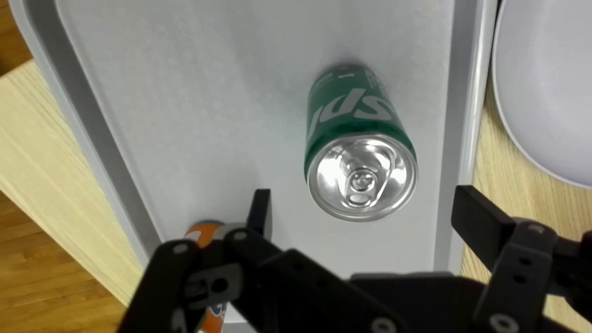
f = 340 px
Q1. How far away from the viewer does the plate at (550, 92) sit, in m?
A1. That's 0.241 m.

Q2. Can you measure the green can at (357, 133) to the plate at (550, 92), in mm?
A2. Looks like 180 mm.

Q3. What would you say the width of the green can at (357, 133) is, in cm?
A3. Best guess: 5.4 cm.

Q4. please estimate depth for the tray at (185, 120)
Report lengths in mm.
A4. Roughly 267 mm from the viewpoint.

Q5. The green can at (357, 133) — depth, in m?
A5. It's roughly 0.153 m from the lens.

